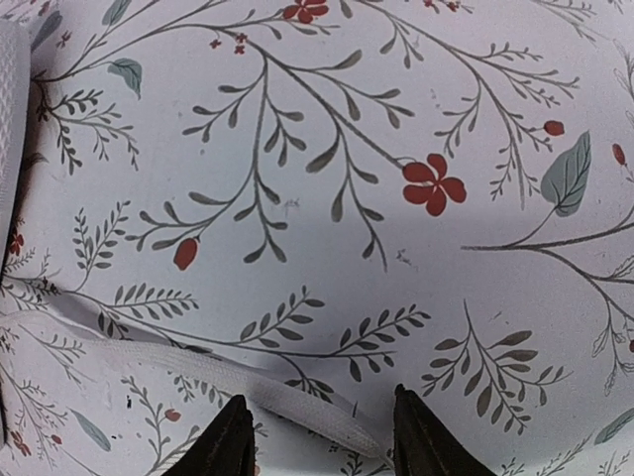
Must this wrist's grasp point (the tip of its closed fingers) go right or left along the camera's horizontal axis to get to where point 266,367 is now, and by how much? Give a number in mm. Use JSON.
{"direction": "left", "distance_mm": 17}

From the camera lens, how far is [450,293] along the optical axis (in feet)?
0.305

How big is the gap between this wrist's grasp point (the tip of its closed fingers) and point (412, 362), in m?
0.031

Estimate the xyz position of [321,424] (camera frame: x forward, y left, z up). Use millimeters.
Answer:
(97, -1, -60)

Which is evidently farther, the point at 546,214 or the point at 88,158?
the point at 88,158

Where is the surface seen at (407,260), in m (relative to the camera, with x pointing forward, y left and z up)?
(0.095, -0.026, -0.007)

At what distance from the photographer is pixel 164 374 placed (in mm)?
104

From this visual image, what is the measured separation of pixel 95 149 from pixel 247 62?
68 millimetres

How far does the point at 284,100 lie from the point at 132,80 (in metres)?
0.065

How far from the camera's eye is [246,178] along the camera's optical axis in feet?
0.332

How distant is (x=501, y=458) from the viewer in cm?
8.9

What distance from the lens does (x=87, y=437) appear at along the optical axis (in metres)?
0.109

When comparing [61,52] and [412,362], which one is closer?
[412,362]

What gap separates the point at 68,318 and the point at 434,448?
13.8cm

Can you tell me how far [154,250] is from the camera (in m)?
0.105

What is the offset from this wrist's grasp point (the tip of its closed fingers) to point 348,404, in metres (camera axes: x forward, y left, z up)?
(0.003, -0.008, 0.000)

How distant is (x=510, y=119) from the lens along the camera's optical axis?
9.1 cm

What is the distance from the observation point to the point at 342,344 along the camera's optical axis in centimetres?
9.7

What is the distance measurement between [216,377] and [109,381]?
5.0cm

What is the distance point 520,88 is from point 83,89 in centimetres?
17.0

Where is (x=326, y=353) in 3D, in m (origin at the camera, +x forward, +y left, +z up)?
(0.097, -0.002, -0.035)

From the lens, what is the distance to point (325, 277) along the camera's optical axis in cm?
9.8

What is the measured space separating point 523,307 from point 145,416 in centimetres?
13.9

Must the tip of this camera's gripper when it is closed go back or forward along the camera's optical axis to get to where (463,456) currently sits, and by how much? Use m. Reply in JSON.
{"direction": "back", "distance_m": 0.037}

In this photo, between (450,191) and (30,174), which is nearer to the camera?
(450,191)
